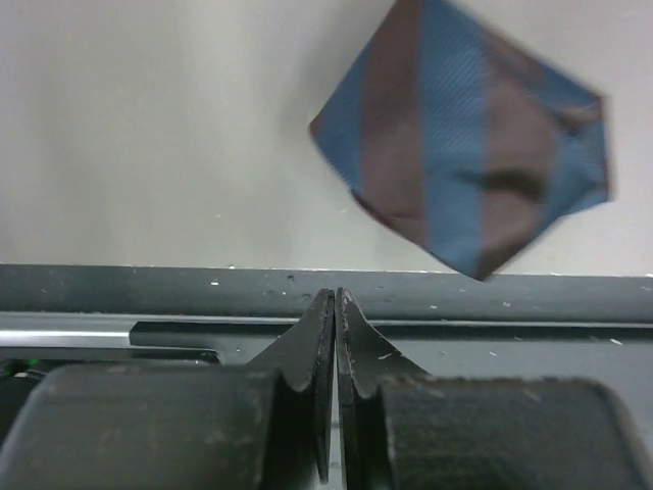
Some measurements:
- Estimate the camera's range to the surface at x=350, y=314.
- 11.3 centimeters
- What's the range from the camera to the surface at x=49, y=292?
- 21.1 centimeters
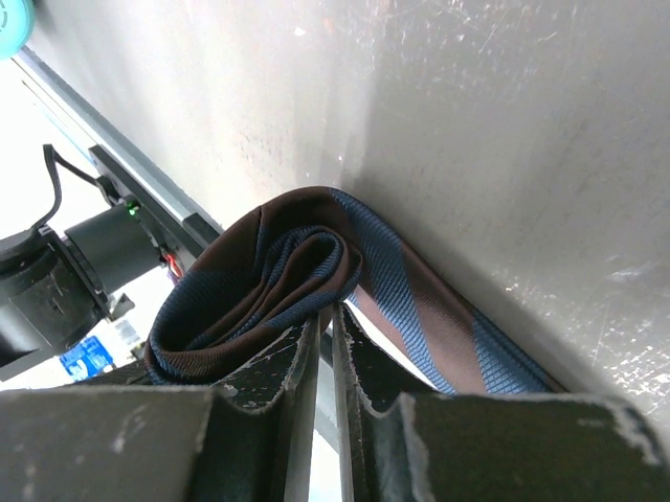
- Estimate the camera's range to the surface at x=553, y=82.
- 8.0 centimeters
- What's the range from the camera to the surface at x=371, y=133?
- 12.3 centimeters
